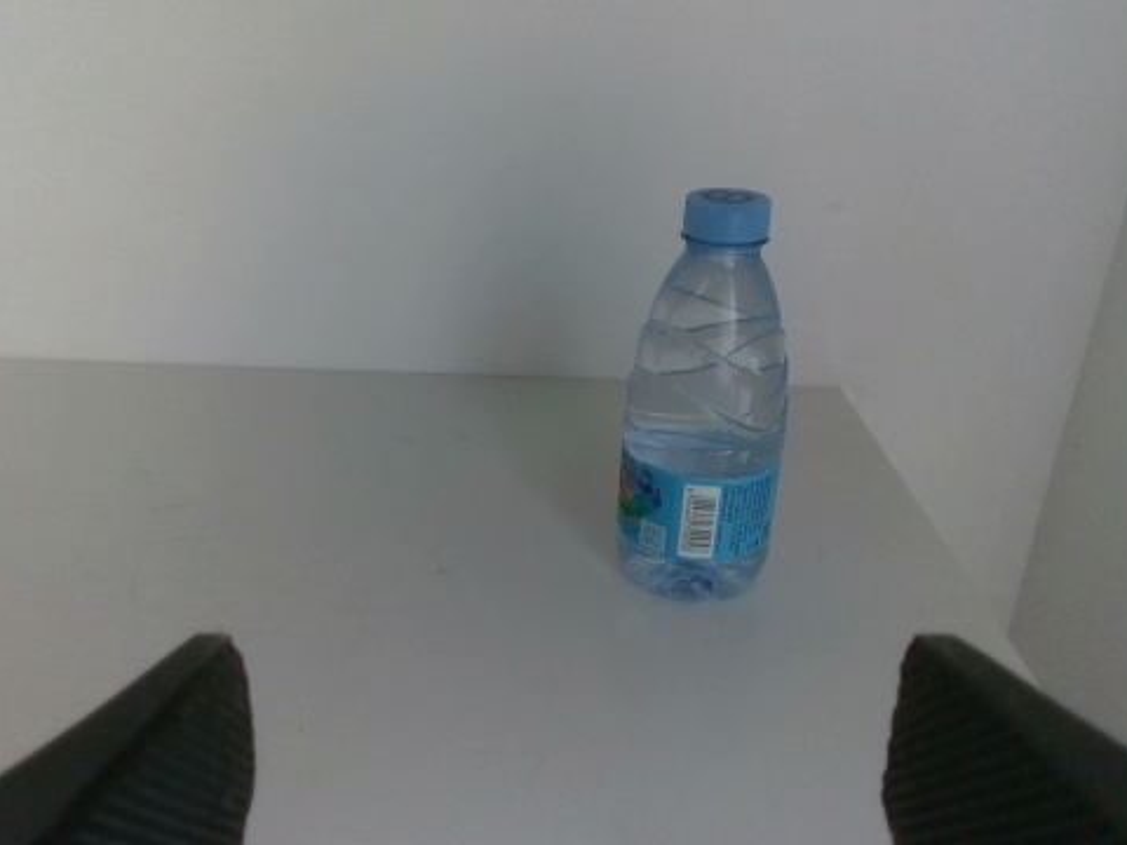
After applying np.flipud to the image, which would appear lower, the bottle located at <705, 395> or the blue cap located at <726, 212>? The blue cap.
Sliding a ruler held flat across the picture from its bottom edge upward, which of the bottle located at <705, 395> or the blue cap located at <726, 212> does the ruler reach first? The bottle.
